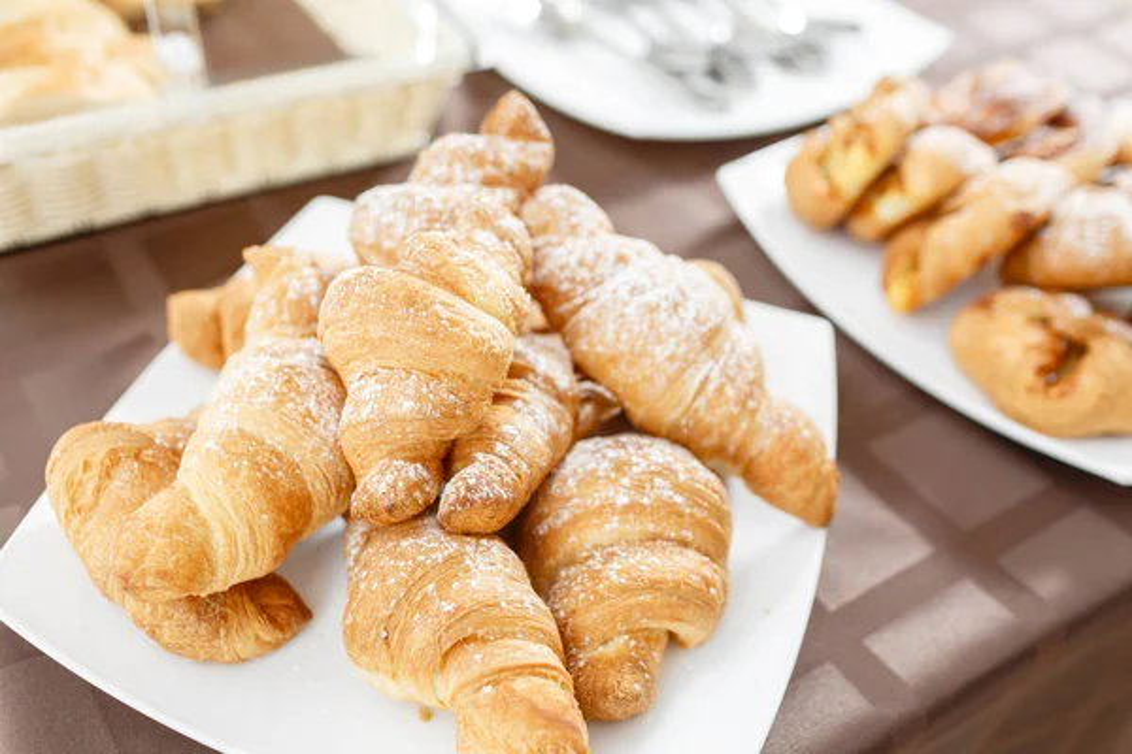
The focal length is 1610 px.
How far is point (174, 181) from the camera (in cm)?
63.2
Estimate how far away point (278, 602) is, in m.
0.468
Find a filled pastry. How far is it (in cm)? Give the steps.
Location: (674, 353)
Endpoints: (527, 202), (832, 511)
Size in pixels = sqrt((832 - 527)^2 + (511 - 202)^2) = 434 px
True size ≈ 13.6 cm
Distance from the camera = focal length * true size / size in pixels = 1610 * 13.6 / 434 = 50.5 cm
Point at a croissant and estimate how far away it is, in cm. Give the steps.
Location: (248, 458)
Endpoints: (172, 598), (323, 274)
Size in pixels = sqrt((323 - 172)^2 + (598 - 274)^2) = 357 px
True size ≈ 10.1 cm
Distance from the camera = focal length * true size / size in pixels = 1610 * 10.1 / 357 = 45.5 cm
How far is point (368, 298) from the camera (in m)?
0.455
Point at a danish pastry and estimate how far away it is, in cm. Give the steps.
Location: (970, 230)
Endpoints: (885, 293), (1059, 166)
Size in pixels = sqrt((1059 - 885)^2 + (293 - 166)^2) = 215 px
True size ≈ 8.1 cm
Distance from the camera = focal length * true size / size in pixels = 1610 * 8.1 / 215 = 60.7 cm
